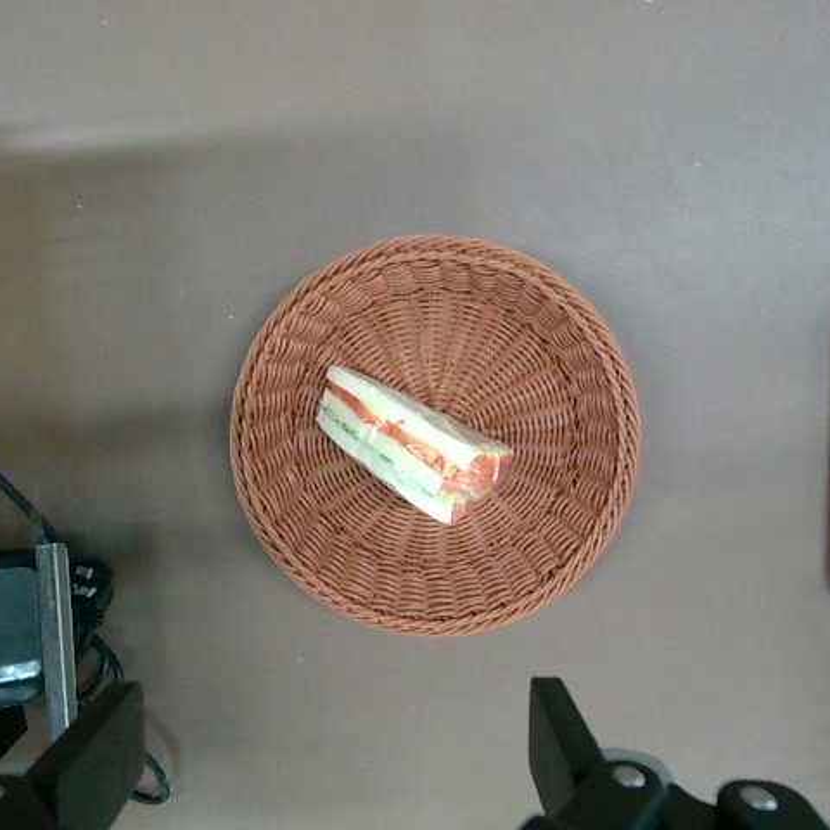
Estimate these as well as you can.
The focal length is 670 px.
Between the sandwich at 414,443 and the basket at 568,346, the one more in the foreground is the sandwich.
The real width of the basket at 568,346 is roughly 29.3 cm.
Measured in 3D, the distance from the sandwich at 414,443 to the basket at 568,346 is 14.8 cm.
